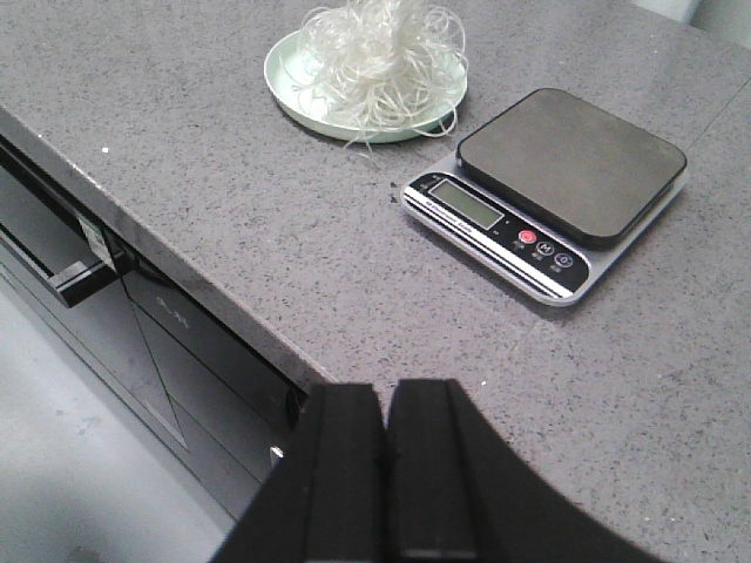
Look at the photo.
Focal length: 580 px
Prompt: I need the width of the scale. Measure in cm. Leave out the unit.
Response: 14.2

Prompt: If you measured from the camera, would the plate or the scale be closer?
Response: scale

